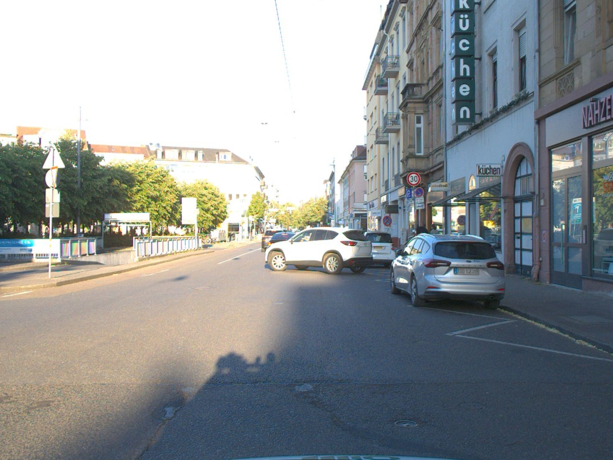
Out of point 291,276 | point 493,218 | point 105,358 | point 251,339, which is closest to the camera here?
point 105,358

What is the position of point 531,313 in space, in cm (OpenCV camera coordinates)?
(416, 147, 1134)

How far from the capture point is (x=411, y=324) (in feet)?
32.9

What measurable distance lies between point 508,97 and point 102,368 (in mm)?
17217

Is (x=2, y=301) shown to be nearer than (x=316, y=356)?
No

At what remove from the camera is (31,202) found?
42.9 m

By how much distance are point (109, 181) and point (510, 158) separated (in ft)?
134

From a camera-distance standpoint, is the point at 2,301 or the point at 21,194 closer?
the point at 2,301

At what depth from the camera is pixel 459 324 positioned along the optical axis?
398 inches

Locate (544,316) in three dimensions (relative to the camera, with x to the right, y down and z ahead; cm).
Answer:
(419, 145, 1079)

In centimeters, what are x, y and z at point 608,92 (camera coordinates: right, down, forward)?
(667, -289, 1353)

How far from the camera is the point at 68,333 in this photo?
9062mm

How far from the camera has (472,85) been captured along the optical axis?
2302cm

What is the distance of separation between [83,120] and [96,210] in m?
6.85

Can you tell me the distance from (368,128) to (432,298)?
191 feet

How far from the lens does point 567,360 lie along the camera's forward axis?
291 inches

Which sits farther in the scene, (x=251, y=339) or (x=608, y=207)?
(x=608, y=207)

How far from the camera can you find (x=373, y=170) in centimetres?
6346

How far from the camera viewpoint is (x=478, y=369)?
681 cm

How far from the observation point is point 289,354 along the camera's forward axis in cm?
755

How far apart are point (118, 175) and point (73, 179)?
6.67 metres

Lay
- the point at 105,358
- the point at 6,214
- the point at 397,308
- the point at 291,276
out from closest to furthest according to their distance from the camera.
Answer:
the point at 105,358, the point at 397,308, the point at 291,276, the point at 6,214

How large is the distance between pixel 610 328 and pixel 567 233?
688 cm
